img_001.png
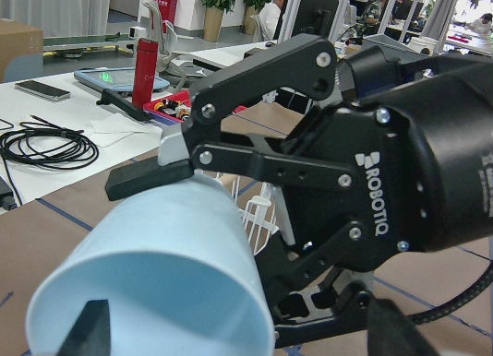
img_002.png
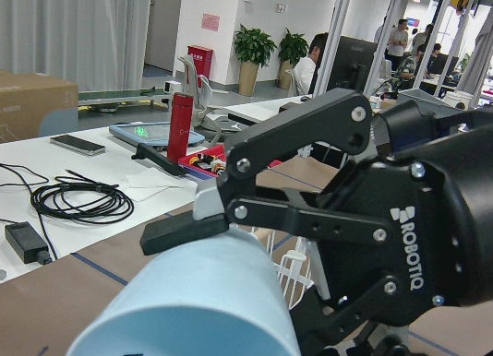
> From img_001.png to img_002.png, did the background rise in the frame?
no
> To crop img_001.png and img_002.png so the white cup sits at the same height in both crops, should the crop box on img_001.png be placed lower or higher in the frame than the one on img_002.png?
higher
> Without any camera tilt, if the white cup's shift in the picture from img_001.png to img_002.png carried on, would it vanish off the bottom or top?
bottom
